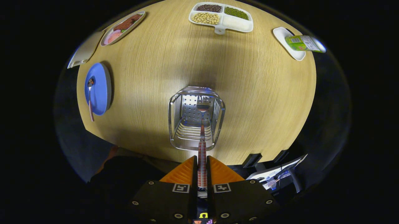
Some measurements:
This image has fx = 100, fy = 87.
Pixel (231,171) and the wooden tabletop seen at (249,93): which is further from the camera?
The wooden tabletop seen at (249,93).
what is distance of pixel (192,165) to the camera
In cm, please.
Approx. 11.3 cm.
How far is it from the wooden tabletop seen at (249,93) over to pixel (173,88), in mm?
Approx. 165 mm.
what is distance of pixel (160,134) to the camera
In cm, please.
Approx. 26.6 cm.
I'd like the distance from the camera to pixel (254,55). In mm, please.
Approx. 159 mm.
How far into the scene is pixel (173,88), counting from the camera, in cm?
Approx. 20.5 cm.
